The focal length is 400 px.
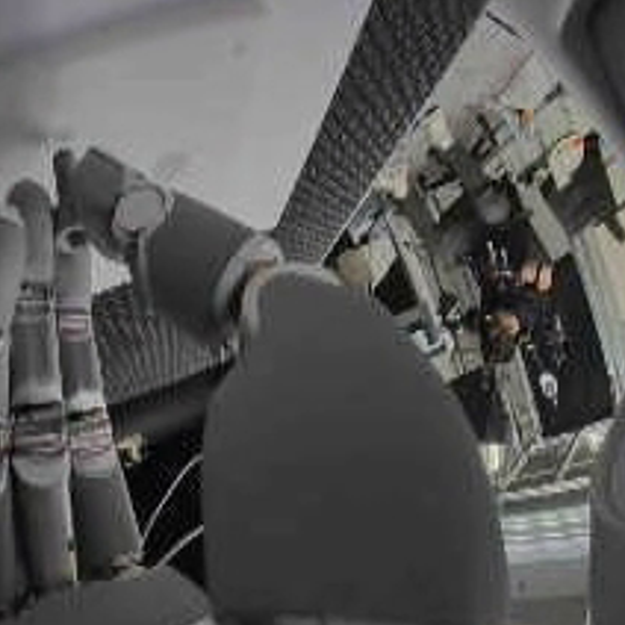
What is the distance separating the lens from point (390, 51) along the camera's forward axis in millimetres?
180

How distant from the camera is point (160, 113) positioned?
0.420 feet

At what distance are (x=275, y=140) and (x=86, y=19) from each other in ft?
0.366

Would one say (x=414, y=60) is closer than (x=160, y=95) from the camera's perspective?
No

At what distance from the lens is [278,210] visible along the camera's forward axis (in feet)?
0.849

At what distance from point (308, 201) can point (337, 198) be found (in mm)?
31

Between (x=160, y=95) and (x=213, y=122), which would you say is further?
(x=213, y=122)

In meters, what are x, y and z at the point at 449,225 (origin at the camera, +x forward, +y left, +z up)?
(2.308, -0.803, 0.390)

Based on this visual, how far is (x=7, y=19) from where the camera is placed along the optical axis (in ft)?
0.227

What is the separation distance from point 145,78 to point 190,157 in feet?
0.166

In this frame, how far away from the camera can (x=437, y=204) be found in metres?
2.584

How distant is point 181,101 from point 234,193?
0.079m

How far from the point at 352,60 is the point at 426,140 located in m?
2.195

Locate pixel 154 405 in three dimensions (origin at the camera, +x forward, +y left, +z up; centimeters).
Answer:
(126.7, 53.1, -25.8)

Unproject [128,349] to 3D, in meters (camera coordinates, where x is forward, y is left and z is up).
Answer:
(0.362, 0.181, -0.029)

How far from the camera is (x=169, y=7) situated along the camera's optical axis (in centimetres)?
9.7

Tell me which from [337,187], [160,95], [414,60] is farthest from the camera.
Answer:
[337,187]

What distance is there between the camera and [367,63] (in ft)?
0.591

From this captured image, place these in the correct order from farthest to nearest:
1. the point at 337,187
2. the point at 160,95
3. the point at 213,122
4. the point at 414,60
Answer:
the point at 337,187 → the point at 414,60 → the point at 213,122 → the point at 160,95

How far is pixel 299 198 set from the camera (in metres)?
0.266

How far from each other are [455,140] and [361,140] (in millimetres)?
2281

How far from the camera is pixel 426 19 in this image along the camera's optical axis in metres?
0.172
